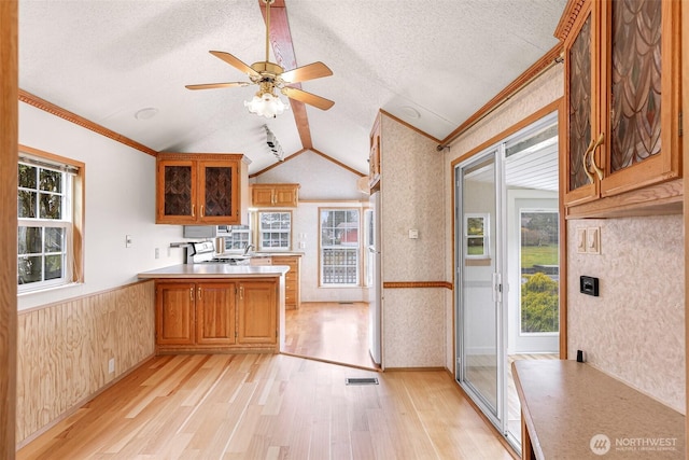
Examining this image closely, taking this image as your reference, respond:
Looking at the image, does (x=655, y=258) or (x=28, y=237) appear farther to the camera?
(x=28, y=237)

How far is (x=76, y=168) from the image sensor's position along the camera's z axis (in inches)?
122

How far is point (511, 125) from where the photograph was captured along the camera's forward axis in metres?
2.46

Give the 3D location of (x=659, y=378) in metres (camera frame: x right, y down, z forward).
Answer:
(1.04, 0.49, 1.23)

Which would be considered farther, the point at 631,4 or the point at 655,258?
the point at 655,258

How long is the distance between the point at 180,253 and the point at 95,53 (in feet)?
11.1

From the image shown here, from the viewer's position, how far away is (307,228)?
7.71 m

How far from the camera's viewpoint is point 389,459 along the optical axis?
7.54 ft

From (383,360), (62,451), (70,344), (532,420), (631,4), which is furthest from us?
(383,360)

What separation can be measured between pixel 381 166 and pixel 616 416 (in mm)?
2942

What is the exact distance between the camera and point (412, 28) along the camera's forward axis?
2.29 meters

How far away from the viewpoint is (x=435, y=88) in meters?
2.88

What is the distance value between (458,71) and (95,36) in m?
2.29

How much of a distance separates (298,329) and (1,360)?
4.99 m

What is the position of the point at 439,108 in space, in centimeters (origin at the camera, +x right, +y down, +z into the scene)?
(81, -103, 315)

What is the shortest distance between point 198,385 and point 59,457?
3.97ft

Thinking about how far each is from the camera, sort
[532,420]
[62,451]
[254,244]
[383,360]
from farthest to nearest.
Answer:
[254,244] → [383,360] → [62,451] → [532,420]

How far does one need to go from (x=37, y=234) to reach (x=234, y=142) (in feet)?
9.84

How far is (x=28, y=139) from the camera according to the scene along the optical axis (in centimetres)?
255

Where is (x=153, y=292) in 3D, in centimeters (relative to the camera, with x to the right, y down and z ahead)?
(-218, 71, 426)

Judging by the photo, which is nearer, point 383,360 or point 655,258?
point 655,258

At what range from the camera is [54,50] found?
2.25 m

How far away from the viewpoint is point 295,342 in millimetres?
4820
